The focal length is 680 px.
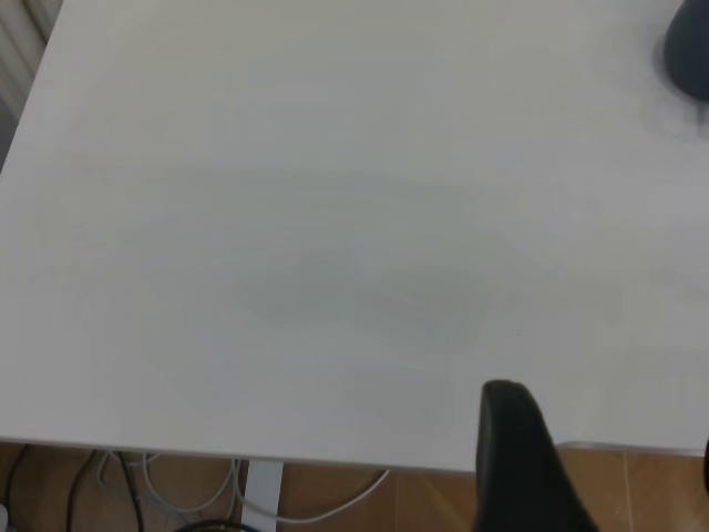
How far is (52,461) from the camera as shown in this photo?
1.197m

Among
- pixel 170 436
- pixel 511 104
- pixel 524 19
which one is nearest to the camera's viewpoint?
pixel 170 436

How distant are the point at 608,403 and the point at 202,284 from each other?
0.297 m

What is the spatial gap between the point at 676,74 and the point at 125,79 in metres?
0.465

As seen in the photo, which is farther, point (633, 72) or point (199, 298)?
point (633, 72)

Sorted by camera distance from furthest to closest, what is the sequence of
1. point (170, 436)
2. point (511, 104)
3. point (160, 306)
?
point (511, 104) → point (160, 306) → point (170, 436)

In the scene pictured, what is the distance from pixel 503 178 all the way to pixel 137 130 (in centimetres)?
30.0

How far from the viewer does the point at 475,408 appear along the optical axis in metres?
0.457

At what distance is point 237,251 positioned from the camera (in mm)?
513

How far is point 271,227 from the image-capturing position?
52.1 cm

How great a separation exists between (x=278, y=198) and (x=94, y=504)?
863mm

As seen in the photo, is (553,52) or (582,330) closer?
(582,330)

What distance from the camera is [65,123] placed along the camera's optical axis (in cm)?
56.5

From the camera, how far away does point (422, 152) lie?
0.551 metres

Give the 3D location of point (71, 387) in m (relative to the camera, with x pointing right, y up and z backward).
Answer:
(-0.199, -0.078, -0.469)

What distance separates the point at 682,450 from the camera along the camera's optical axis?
44.5 centimetres

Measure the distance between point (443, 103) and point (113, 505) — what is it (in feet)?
3.058

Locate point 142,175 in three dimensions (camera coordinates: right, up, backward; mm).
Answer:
(-175, 78, -542)

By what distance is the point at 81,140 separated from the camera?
21.97 inches

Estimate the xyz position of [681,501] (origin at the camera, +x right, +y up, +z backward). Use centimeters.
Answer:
(54.7, -39.0, -117.2)

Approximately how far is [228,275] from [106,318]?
3.57 inches

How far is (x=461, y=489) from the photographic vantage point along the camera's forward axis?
1.155 metres
